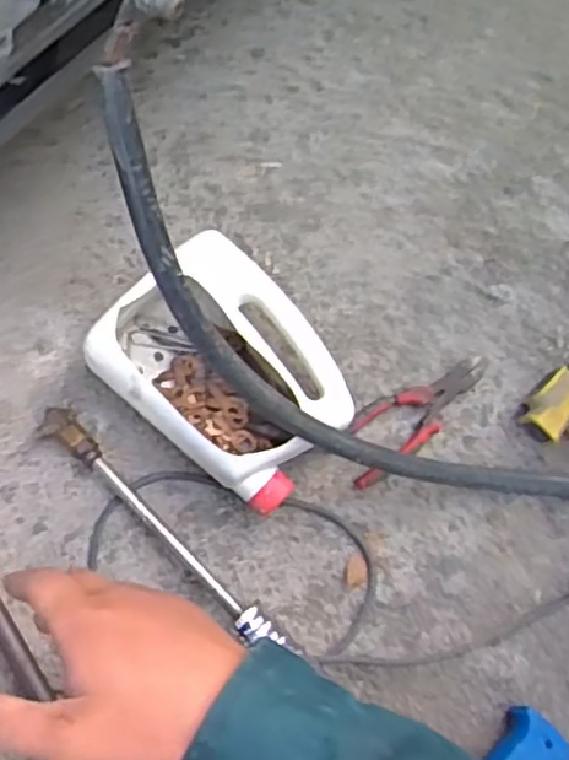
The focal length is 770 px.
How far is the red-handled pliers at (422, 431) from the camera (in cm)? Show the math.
Edge pixels: (482, 357), (356, 489)
Real size parallel to the image plane ≈ 17.8 cm
Apparent size = √((482 - 356)² + (489 - 357)²) = 182 px
Depth = focal length · real size / apparent size = 770 · 17.8 / 182 = 75.3 cm
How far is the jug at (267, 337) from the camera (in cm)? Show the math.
Edge pixels: (98, 318), (291, 494)
Real size parallel to the image plane ≈ 24.4 cm
Apparent size = √((291 - 98)² + (494 - 318)²) = 261 px
Depth = focal length · real size / apparent size = 770 · 24.4 / 261 = 72.0 cm
